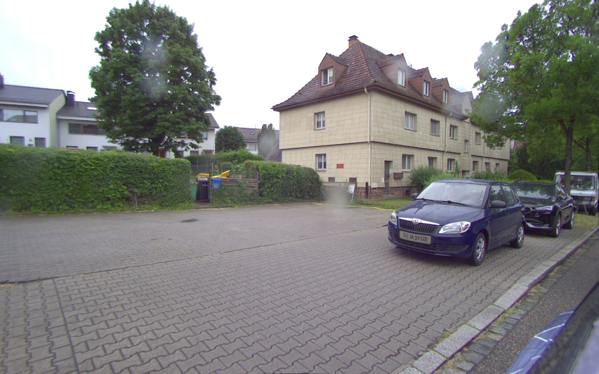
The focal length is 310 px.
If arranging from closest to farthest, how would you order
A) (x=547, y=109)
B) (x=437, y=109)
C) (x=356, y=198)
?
(x=547, y=109) < (x=356, y=198) < (x=437, y=109)

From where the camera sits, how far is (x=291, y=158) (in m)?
22.5

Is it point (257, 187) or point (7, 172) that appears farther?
point (257, 187)

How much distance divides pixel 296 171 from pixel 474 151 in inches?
769

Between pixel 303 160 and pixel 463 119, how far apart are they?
1473 cm

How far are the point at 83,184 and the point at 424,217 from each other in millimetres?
10751

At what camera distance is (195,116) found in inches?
1177

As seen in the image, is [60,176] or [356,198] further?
[356,198]

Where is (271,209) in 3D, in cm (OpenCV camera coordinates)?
(-101, 106, 1294)

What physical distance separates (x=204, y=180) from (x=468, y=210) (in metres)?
11.5

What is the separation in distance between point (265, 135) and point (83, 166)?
2709 centimetres

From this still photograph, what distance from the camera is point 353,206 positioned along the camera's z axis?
1628 cm

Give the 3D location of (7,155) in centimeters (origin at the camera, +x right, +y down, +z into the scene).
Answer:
(-853, -78, 916)

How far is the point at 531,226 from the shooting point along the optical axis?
857 cm

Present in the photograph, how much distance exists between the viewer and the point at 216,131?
5312 centimetres

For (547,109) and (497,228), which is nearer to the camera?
(497,228)

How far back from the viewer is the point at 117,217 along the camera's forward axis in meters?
9.59

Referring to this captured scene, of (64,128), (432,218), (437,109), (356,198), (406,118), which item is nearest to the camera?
(432,218)

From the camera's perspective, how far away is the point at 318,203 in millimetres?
16791

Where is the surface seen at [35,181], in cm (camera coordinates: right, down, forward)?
(-808, -7, 961)

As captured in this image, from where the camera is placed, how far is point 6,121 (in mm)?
31806

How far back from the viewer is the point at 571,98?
40.2 feet

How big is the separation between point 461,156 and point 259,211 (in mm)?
21479
